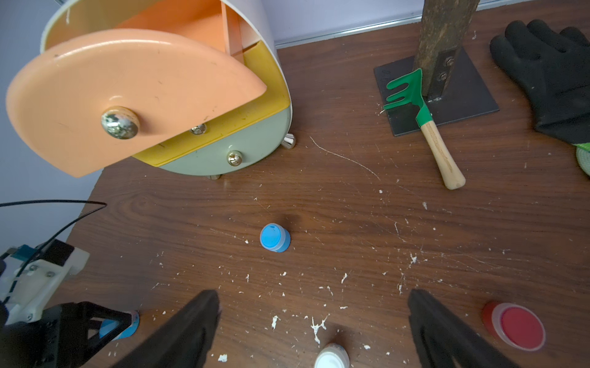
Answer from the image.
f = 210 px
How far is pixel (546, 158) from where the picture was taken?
25.7 cm.
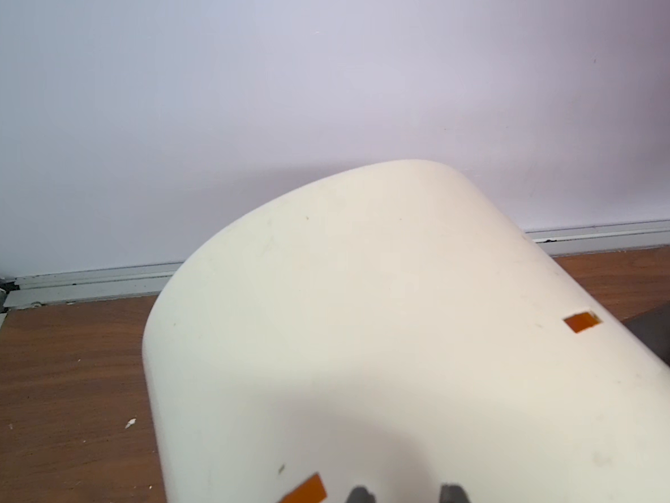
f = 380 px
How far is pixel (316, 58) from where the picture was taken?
30.9 cm.
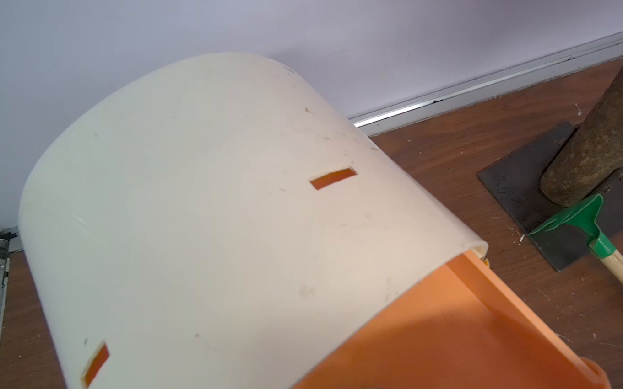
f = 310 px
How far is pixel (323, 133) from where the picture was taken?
16.0 cm.
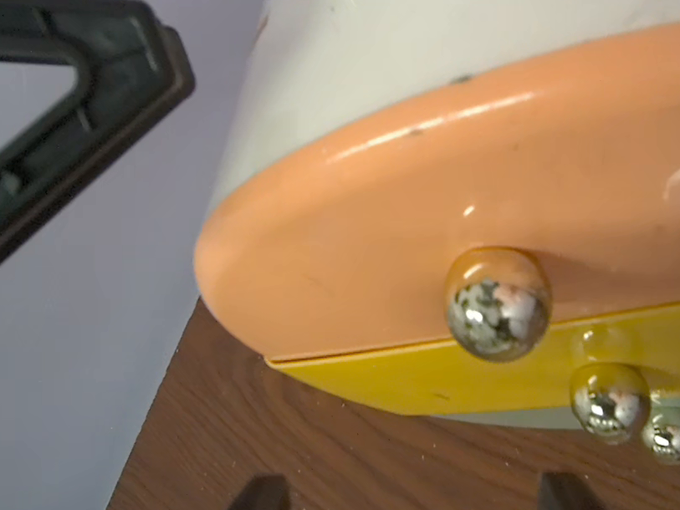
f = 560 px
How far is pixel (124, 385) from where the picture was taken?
59.5 cm.
